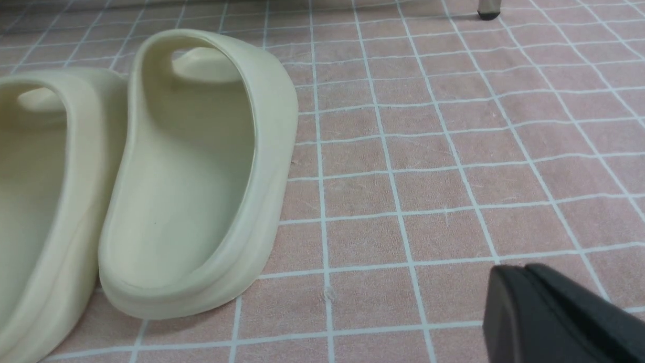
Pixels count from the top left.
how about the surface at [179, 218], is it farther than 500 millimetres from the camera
No.

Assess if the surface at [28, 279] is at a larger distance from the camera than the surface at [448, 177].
No.

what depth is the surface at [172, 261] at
259 millimetres.

